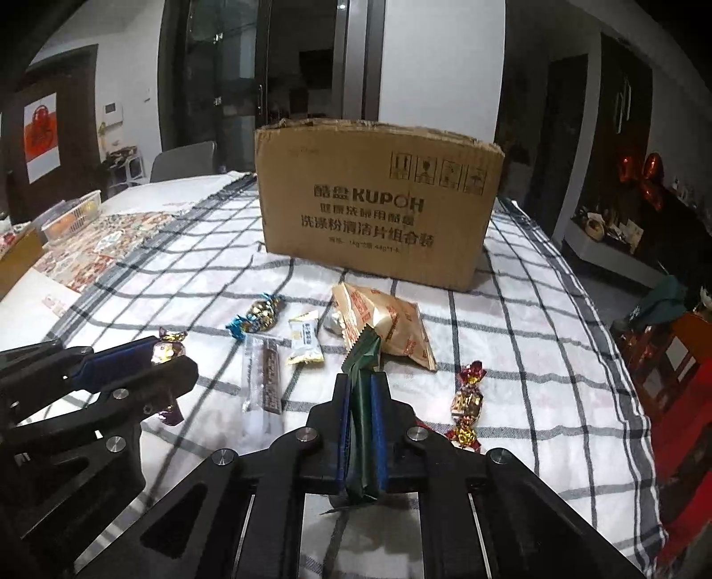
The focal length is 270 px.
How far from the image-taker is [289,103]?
2.921 metres

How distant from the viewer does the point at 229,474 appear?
0.057 meters

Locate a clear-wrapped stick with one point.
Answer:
(265, 379)

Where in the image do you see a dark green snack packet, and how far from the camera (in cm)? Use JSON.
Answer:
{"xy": [363, 401], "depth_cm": 10.9}

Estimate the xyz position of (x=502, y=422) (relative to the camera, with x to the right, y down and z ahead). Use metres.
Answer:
(0.101, 0.082, 0.163)

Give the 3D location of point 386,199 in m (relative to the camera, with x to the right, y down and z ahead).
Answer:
(0.023, -0.095, 0.229)

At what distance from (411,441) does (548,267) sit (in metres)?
0.382

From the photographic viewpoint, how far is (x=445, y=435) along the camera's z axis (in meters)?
0.158

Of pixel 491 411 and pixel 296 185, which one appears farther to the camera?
pixel 296 185

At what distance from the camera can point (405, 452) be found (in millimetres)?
74

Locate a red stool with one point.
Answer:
(686,427)

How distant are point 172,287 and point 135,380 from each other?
23.1 centimetres

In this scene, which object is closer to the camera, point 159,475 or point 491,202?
point 159,475

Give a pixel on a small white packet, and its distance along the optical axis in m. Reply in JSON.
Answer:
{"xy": [305, 343], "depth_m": 0.202}

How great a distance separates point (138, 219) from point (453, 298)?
658mm

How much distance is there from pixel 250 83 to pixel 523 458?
1.911 meters

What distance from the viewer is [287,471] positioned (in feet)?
0.203

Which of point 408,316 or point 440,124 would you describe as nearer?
point 408,316

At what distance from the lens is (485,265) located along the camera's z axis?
32.4cm

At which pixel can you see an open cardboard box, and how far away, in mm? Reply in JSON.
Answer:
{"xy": [378, 209], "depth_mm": 238}

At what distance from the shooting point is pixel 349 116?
128.4 cm

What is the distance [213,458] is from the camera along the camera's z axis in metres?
0.063

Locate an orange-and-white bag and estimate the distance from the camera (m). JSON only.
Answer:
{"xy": [387, 323], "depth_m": 0.182}
